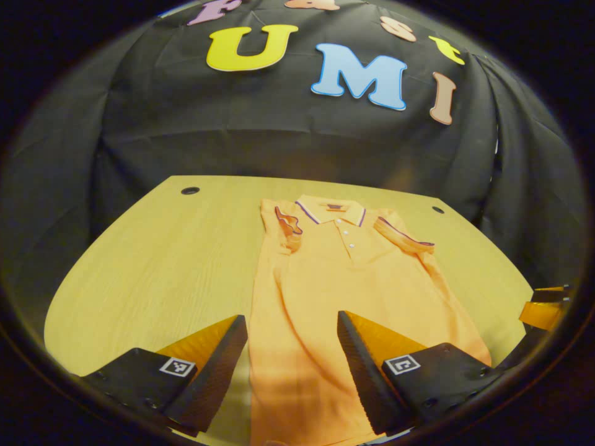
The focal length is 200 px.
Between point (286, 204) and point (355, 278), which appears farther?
point (286, 204)

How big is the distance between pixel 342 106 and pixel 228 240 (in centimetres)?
66.0

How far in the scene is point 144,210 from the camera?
41.8 cm

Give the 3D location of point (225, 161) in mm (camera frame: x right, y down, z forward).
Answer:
(-275, -271, 693)

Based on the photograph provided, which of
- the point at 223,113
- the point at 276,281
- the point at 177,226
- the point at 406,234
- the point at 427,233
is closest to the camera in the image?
the point at 276,281

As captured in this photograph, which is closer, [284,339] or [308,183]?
[284,339]

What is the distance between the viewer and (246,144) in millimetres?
668

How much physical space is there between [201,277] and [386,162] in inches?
31.08

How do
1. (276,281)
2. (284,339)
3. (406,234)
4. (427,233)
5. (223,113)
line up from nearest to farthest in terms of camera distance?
(284,339) < (276,281) < (406,234) < (427,233) < (223,113)

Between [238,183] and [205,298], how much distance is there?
1.575ft

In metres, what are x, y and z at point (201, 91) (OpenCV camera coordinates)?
(-0.353, -0.562, 0.518)

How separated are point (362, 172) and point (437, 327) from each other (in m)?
0.684

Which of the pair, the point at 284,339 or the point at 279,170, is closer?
the point at 284,339

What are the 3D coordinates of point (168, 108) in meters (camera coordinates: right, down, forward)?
(-0.494, -0.510, 0.519)

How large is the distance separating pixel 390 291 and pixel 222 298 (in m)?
0.271

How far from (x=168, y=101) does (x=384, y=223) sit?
34.97 inches

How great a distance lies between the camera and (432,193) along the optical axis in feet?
2.664

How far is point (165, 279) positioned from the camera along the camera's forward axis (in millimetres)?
257

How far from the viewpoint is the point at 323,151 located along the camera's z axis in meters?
0.704

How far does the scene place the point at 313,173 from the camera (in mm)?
749

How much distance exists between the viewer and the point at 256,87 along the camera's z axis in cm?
55.1

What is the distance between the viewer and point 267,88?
55.8 centimetres

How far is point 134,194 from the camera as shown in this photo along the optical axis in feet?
2.182
